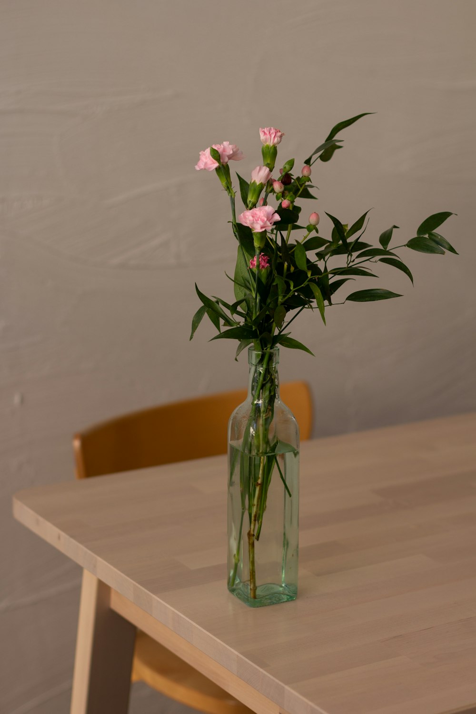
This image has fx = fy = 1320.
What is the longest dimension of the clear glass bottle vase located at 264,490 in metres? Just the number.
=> 0.26
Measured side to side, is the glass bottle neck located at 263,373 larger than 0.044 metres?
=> nope
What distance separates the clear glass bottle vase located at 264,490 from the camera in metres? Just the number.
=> 1.34
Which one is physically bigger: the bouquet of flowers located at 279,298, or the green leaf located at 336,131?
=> bouquet of flowers
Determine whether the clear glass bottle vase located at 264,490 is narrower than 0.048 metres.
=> nope
